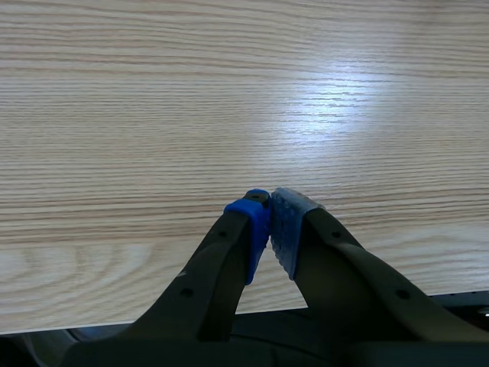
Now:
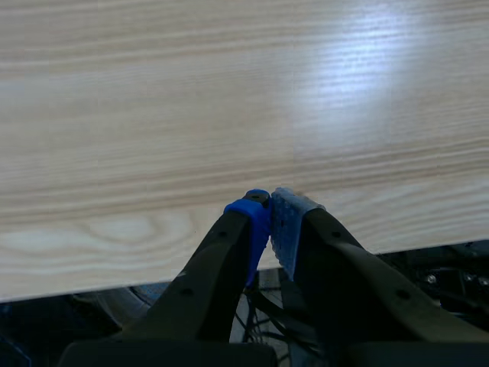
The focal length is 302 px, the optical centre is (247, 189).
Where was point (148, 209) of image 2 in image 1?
[24, 241]
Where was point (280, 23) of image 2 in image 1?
[206, 52]
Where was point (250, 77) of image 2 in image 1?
[166, 104]
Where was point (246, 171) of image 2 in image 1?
[149, 206]
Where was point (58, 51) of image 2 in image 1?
out of view
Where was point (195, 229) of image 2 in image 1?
[80, 270]
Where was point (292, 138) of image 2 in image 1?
[205, 173]
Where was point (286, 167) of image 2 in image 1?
[195, 204]
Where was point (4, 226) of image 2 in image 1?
out of view
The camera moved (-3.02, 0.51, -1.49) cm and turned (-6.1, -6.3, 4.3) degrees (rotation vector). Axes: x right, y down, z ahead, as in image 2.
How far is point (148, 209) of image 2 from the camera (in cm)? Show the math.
Match in image 1: (24, 241)
Lens distortion: small
With the camera's turn undone = (24, 241) rotated by (6.1, 6.3, -4.3) degrees = (77, 220)
Parallax in x = 77 - 148 = -71 px
Pixels from centre = 77 - 247 = -170 px
Depth = (focal length × move right - pixels from centre × move ahead) / parallax = (302 × (-3.02) - (-170) × (-1.49)) / (-71) = (-912.04 - 253.3) / (-71) = -1165.34 / (-71) = 16.4 cm
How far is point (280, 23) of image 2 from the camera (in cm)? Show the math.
Match in image 1: (206, 52)
Lens distortion: small
With the camera's turn undone = (206, 52) rotated by (6.1, 6.3, -4.3) degrees = (226, 15)
Parallax in x = 226 - 280 = -54 px
Pixels from centre = 226 - 247 = -21 px
Depth = (focal length × move right - pixels from centre × move ahead) / parallax = (302 × (-3.02) - (-21) × (-1.49)) / (-54) = (-912.04 - 31.29) / (-54) = -943.33 / (-54) = 17.5 cm
